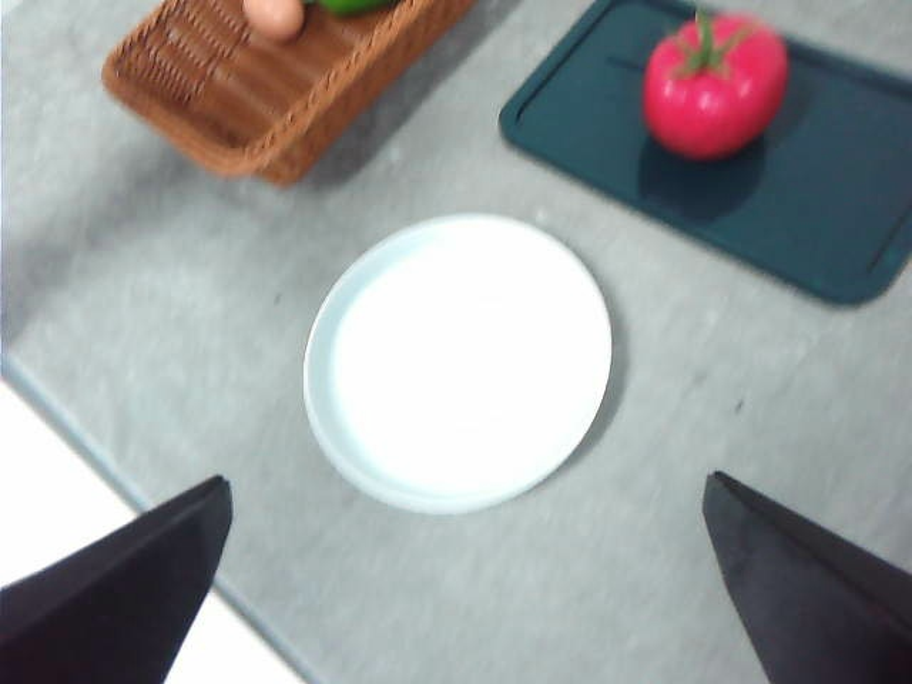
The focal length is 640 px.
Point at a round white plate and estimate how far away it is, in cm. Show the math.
Position in the image: (459, 359)
Edges: (304, 364), (610, 364)
Apparent size = 610 - 304 = 306 px
Real size ~ 18.5 cm
Depth = focal length * real size / apparent size = 640 * 18.5 / 306 = 38.7 cm
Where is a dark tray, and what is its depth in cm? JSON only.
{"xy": [798, 214], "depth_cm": 38.0}
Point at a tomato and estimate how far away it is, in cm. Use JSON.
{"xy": [714, 83], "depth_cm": 35.6}
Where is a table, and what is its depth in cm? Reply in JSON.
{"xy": [171, 299], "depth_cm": 46.5}
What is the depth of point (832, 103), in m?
0.41
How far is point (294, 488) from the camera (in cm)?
38.8
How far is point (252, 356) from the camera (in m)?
0.43
